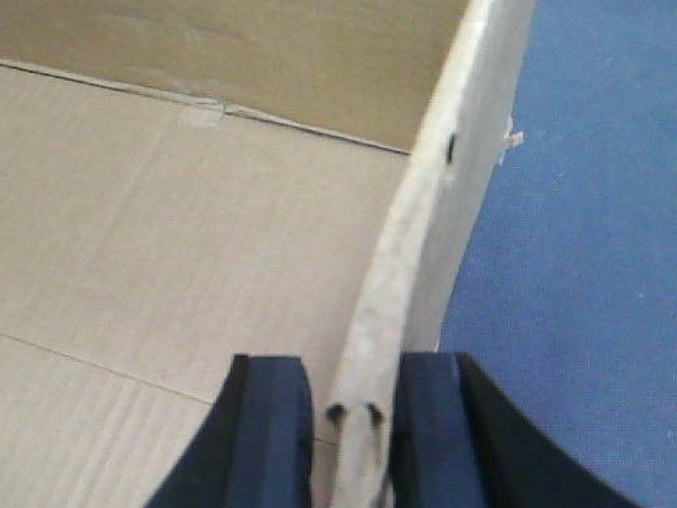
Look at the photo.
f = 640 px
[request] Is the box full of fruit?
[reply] No, the part of the box in view looks empty.
[request] depth of the point at (590, 141) relative to the point at (284, 205), how much more
[reply] 24.4 centimeters
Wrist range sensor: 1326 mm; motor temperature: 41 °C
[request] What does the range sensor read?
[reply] 1326 mm
[request] Estimate the camera's range to the point at (300, 233).
[reply] 32.0 centimeters
[request] Camera distance of the carton floor at (124, 246)?
[reply] 32.3 centimeters
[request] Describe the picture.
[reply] A close view shows dark gripper fingers at the edge of an open cardboard box, with a blue surface outside it.
